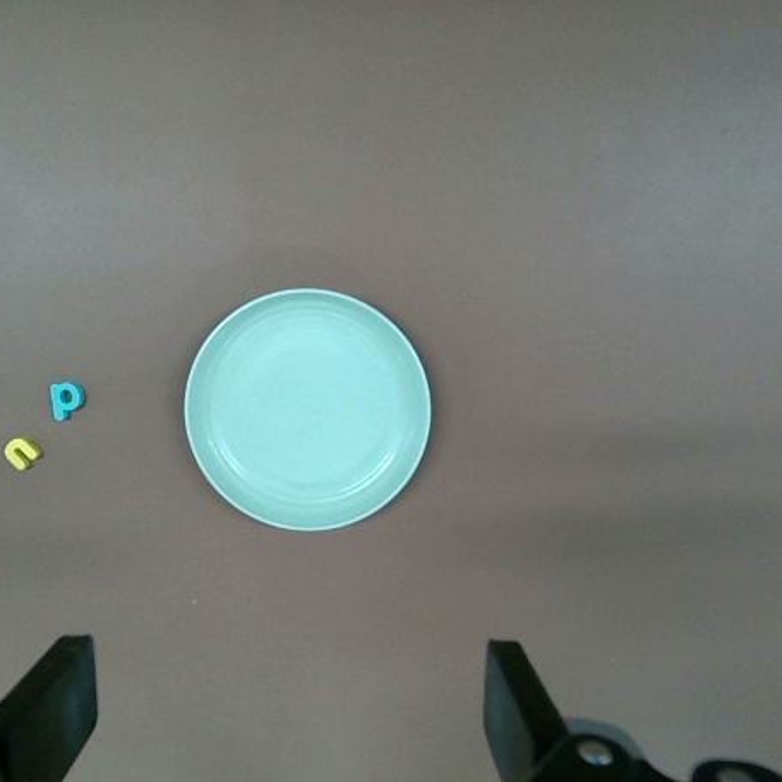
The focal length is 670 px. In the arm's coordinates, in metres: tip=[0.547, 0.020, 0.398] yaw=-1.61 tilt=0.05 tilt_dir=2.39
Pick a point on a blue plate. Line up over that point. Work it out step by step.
Blue plate: at (307, 402)
Where the gripper would land: (338, 412)
Error right in the picture ≈ -0.025 m
Error up in the picture ≈ 0.009 m
Picture right, in the arm's axes = (cos(yaw), sin(yaw)) = (cos(-1.61), sin(-1.61)) = (-0.039, -0.999)
Picture up, in the arm's axes = (-sin(yaw), cos(yaw)) = (0.999, -0.039)
Move = error right × picture right + error up × picture up = -0.025 × (-0.039, -0.999) + 0.009 × (0.999, -0.039) = (0.010, 0.025) m
Goal = tip + move = (0.547, 0.020) + (0.010, 0.025) = (0.557, 0.045) m
Length of the move = √(0.010² + 0.025²) = 0.027 m
Lined up before the move (within 0.02 m)? 0.027 ≥ 0.02, so no
